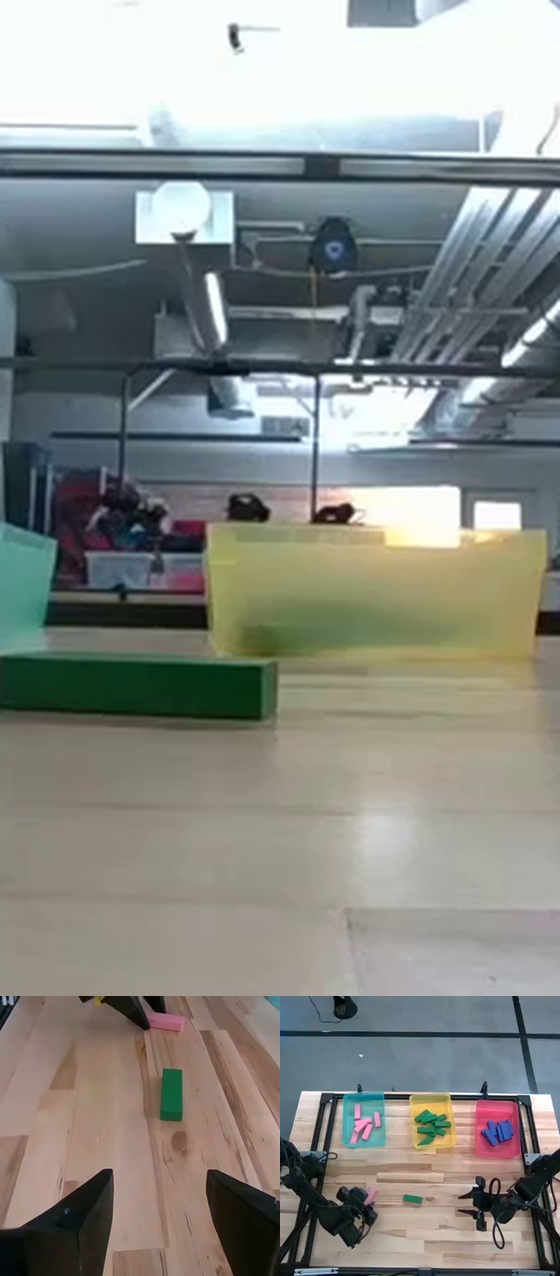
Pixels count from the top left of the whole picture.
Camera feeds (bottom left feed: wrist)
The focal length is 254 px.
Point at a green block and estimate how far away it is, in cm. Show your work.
Location: (170, 1092)
Endpoints: (161, 1094), (182, 1094)
Size in the image = 182 − 161 = 21 px
Physical size ≈ 2.3 cm
Distance from the camera = focal length × physical size / size in the image = 254 × 2.3 / 21 = 27.8 cm
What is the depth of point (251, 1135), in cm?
26.3
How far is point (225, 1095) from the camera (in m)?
0.301
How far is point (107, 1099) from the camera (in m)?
0.297
